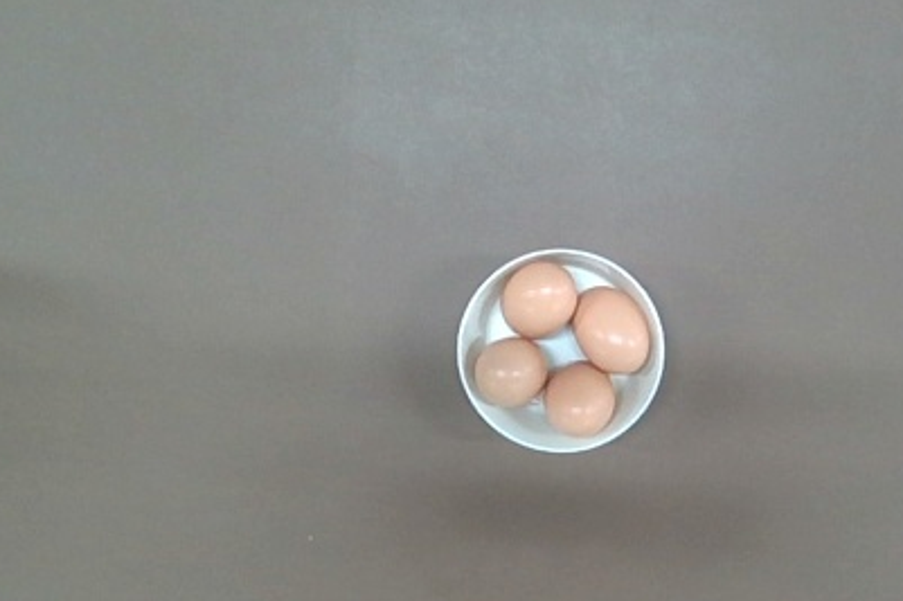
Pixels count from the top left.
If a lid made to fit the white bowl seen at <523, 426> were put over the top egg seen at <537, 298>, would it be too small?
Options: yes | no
no
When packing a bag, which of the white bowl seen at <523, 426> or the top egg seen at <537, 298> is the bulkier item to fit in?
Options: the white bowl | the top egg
the white bowl
